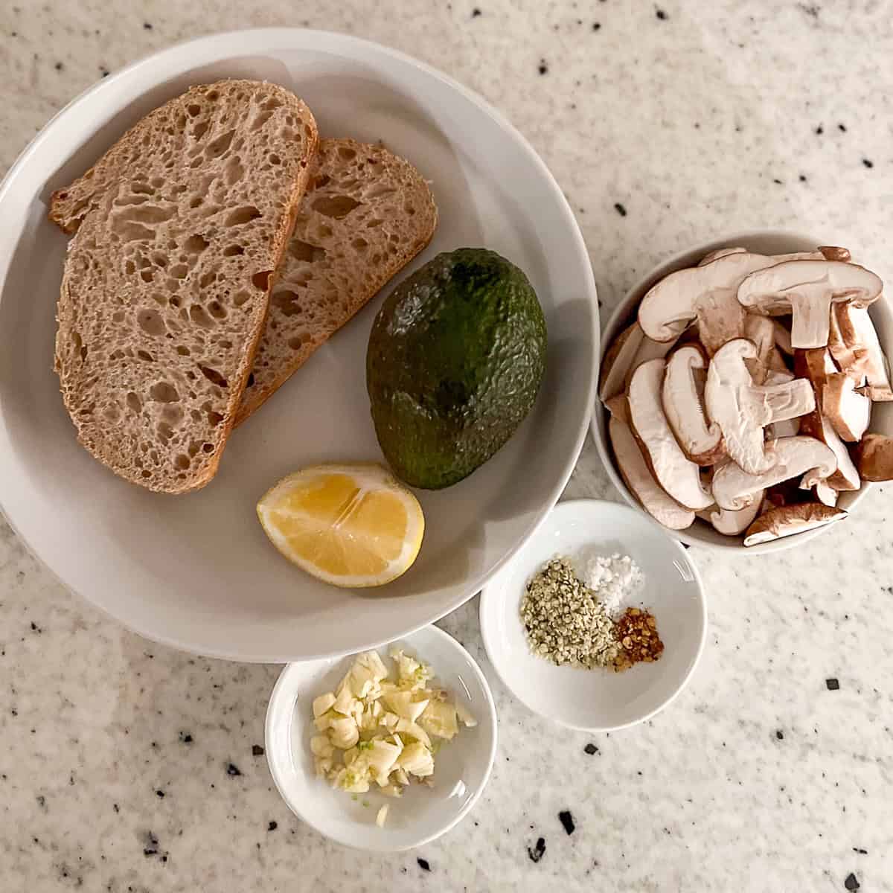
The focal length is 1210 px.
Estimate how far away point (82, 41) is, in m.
0.492
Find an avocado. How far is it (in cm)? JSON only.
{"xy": [454, 365], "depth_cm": 42.1}
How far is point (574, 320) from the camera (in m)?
0.470
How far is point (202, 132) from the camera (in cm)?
46.9
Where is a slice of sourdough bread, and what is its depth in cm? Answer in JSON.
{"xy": [175, 277], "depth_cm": 46.7}
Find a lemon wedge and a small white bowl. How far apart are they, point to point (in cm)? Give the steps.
Lemon wedge: at (344, 523), depth ≈ 46.3 cm
Small white bowl: at (416, 799), depth ≈ 51.4 cm
Difference across the image ≈ 12.4 cm
Depth difference = 51.4 - 46.3 = 5.1 cm
Straight-line distance = sqrt(difference across the image^2 + depth difference^2) = sqrt(12.4^2 + 5.1^2) = 13.4 cm
